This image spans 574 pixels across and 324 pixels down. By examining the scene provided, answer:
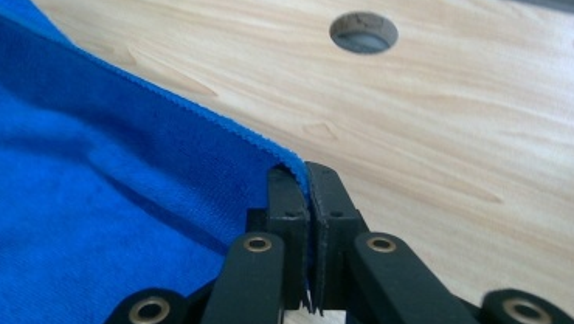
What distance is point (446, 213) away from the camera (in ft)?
0.58

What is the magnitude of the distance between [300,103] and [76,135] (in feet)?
0.45

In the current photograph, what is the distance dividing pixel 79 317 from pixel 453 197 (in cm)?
19.3

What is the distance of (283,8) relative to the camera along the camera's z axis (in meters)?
0.27

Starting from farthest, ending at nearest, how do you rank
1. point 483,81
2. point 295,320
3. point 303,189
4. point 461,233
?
point 483,81
point 461,233
point 295,320
point 303,189

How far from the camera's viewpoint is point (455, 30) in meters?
0.26

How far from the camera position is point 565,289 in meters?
0.16

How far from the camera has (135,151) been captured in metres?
0.18

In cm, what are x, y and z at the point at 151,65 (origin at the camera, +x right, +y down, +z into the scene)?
(-9.8, -7.0, 24.0)

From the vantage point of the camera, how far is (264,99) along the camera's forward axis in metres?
0.22

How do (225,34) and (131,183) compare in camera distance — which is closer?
(131,183)

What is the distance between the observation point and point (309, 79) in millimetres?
230

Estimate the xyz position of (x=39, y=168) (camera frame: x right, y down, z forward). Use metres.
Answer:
(-0.146, 0.004, 0.190)

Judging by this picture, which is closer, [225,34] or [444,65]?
[444,65]

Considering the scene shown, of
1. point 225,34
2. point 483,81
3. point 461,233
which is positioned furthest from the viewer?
point 225,34

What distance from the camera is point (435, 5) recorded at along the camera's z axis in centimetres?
27.2

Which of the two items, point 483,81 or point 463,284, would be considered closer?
point 463,284

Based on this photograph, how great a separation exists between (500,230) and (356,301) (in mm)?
138

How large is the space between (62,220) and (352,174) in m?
0.16

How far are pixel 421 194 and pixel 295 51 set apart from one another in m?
0.13

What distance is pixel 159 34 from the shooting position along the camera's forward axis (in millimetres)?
258

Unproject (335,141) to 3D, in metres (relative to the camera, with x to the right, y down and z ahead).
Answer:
(0.029, -0.012, 0.203)

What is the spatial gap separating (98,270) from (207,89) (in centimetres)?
12.9
